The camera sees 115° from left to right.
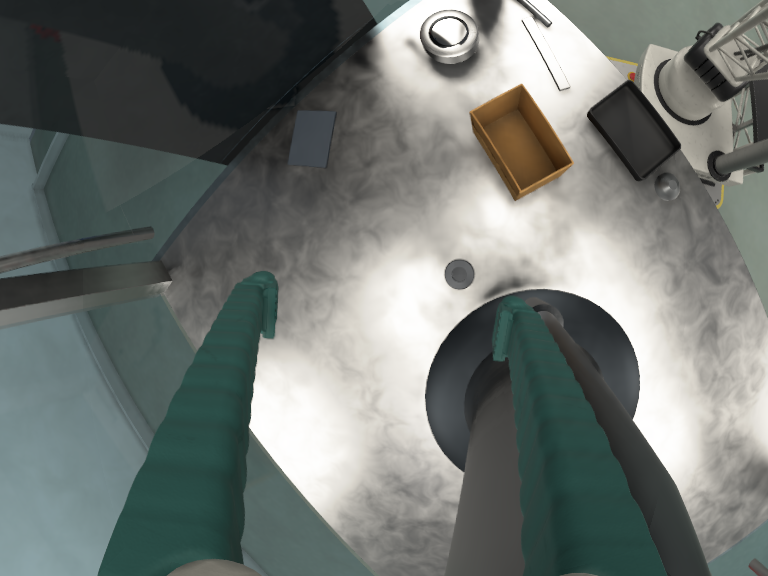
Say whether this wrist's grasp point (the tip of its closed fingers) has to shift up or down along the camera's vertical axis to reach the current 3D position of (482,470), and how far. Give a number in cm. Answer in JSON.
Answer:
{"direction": "down", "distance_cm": 17.1}

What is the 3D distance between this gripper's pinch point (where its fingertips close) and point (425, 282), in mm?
420

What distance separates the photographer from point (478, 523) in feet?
0.910

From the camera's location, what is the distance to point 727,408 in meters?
0.561

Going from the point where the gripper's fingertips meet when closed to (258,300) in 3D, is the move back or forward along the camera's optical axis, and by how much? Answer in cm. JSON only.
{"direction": "back", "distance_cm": 6.7}

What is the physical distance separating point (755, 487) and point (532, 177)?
96.6cm

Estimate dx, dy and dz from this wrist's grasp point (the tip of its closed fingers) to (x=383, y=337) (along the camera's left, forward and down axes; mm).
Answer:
(3, 448, 77)

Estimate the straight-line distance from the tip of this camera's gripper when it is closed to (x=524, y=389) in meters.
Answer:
0.159

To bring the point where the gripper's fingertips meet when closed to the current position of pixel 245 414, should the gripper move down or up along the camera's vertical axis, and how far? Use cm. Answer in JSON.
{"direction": "down", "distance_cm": 2.3}

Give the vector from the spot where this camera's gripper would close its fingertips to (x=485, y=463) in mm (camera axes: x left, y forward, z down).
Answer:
(-105, 67, 167)

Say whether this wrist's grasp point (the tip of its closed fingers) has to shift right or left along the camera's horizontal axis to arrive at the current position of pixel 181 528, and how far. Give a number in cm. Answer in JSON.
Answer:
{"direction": "left", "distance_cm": 3.8}

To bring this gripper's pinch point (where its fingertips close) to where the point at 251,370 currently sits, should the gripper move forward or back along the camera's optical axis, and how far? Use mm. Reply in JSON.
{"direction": "back", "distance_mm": 147}

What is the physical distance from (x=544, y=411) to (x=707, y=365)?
0.763m

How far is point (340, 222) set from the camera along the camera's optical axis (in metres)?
0.746

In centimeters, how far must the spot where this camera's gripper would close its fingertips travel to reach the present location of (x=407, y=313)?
43.2

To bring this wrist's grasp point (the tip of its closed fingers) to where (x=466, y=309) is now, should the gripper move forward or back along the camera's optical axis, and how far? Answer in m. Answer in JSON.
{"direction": "forward", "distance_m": 0.397}

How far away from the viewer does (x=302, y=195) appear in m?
0.761

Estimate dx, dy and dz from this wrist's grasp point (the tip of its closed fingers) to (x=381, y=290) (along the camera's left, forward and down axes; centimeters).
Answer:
(0.7, 43.7, -1.5)

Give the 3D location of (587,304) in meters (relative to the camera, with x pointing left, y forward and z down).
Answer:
(-0.371, 0.632, 0.030)

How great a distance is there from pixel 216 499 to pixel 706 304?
2.725 ft
